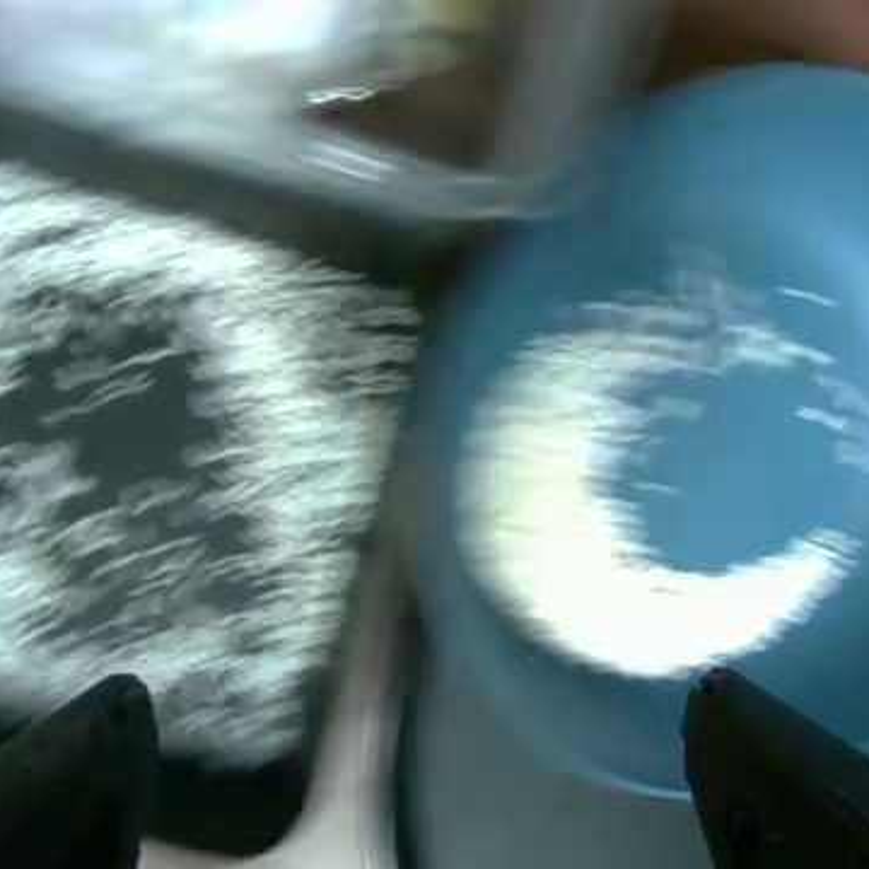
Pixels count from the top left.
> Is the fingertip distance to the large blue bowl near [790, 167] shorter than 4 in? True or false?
false
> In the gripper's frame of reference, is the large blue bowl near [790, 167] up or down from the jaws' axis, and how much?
up: 1.7 in
